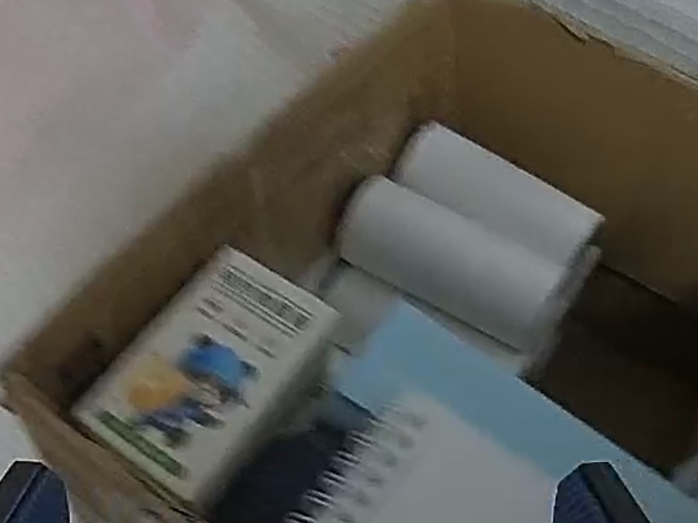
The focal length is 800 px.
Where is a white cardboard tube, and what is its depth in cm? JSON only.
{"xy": [443, 166], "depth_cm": 36.6}
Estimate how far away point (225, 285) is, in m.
0.26
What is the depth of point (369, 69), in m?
0.34
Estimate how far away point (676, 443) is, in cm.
39.7
